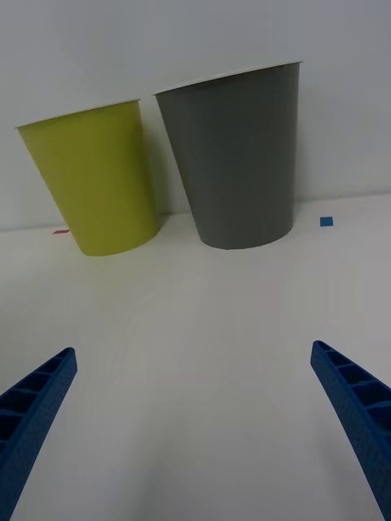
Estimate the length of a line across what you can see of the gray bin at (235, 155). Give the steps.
Physical span ≈ 22.9 cm
Edges: (227, 76), (263, 244)
Span in the image = √((263 - 227)² + (244 - 76)²) = 172 px
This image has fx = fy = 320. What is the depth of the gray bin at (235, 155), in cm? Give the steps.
Distance = focal length · physical span / span in the image = 320 · 22.9 / 172 = 42.6 cm
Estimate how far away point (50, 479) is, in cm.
22.5
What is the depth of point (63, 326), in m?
0.393
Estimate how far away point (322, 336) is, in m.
0.295
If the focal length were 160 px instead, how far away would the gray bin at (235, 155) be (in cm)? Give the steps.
Distance = focal length · physical span / span in the image = 160 · 22.9 / 172 = 21.3 cm
